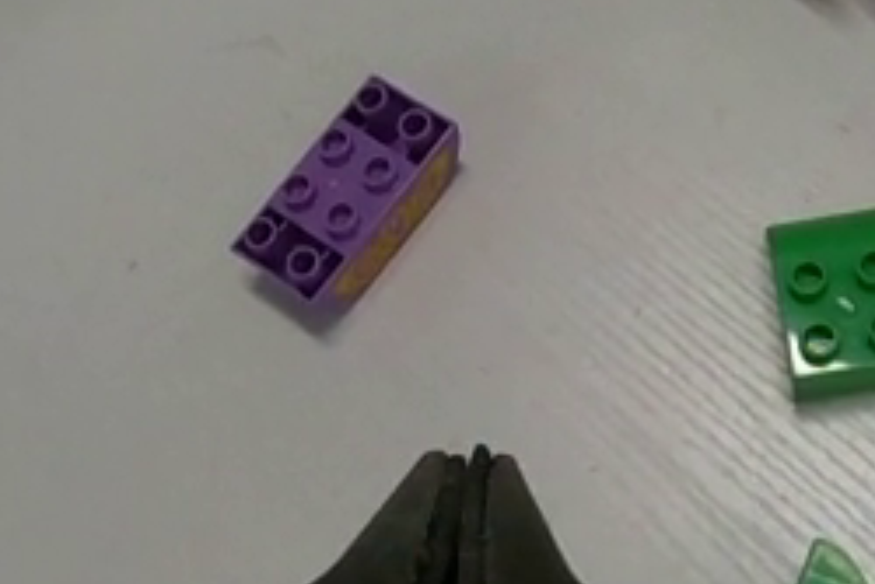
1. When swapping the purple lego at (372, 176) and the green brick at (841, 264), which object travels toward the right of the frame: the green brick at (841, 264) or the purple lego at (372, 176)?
the purple lego
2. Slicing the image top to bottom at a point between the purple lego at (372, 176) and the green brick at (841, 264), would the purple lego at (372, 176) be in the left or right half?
left
